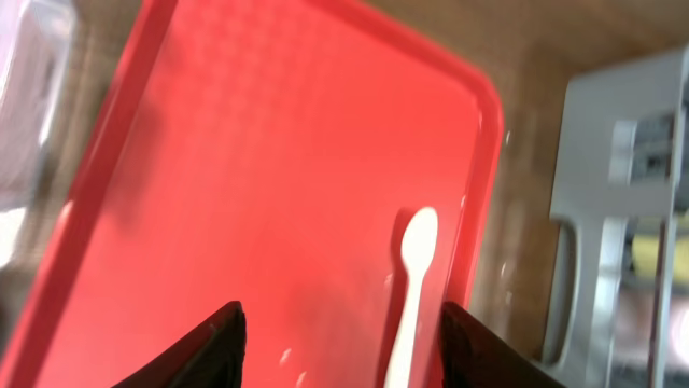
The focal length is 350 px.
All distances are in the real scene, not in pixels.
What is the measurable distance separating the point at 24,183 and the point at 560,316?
1.437 ft

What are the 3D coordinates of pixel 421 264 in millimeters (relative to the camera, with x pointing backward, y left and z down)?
(-288, -63, 57)

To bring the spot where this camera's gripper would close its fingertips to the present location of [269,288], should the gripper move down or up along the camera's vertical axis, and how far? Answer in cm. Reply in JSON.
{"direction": "down", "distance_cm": 3.4}

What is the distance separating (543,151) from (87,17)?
1.343 ft

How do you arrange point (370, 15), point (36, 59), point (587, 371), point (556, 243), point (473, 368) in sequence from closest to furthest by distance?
point (473, 368), point (36, 59), point (370, 15), point (587, 371), point (556, 243)

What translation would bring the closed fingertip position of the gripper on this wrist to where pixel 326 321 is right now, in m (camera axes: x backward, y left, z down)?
(-0.172, 0.013, 0.063)

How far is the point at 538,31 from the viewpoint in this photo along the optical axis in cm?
37.6

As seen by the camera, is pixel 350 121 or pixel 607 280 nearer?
pixel 350 121

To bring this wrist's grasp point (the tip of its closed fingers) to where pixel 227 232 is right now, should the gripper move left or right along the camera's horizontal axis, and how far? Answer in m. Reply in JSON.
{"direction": "left", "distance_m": 0.080}

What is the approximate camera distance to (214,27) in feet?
0.805

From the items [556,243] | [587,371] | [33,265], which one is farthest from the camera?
[556,243]

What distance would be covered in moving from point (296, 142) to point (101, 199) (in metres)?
0.132

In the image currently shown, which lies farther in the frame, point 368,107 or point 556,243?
point 556,243

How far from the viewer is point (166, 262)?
0.227 meters

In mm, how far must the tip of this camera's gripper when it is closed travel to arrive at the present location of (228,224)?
169

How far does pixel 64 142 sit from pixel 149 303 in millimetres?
111

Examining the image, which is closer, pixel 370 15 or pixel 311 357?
pixel 311 357

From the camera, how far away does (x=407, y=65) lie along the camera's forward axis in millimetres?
306

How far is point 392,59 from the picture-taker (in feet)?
0.985

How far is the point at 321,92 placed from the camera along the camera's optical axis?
10.79 inches

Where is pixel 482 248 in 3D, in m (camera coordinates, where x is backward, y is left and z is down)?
(-0.332, -0.132, 0.051)

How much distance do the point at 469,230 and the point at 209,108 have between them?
244 millimetres

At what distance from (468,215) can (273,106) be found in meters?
0.199

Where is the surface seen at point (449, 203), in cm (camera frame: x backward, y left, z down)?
(-31.7, -9.5, 0.7)

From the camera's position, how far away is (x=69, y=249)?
8.08 inches

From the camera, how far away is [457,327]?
0.079m

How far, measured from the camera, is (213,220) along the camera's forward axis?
23.9cm
